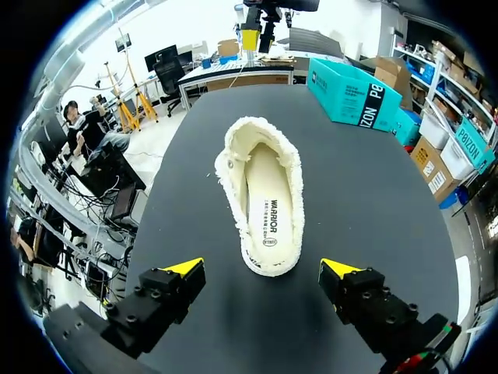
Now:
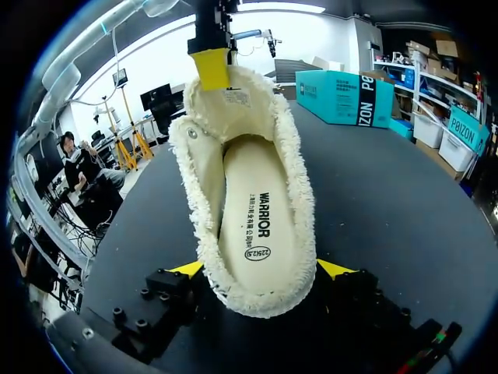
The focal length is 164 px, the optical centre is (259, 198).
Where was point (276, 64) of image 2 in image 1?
[291, 32]
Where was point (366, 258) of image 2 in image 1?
[329, 246]
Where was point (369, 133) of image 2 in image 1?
[369, 136]
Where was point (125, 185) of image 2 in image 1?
[130, 146]
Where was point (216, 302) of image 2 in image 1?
[243, 262]
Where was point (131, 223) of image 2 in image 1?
[168, 206]
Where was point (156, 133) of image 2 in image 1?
[160, 93]
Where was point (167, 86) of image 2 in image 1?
[174, 47]
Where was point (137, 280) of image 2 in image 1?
[184, 251]
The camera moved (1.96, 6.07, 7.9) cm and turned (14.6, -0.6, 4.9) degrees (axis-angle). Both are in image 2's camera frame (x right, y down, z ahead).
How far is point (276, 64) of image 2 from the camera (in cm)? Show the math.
Same point in image 1: (291, 32)
Lens distortion: too large to triangulate
Estimated depth ≈ 211.4 cm
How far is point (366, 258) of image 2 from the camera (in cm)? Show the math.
Same point in image 1: (329, 246)
Lens distortion: too large to triangulate
Estimated depth ≈ 11.1 cm
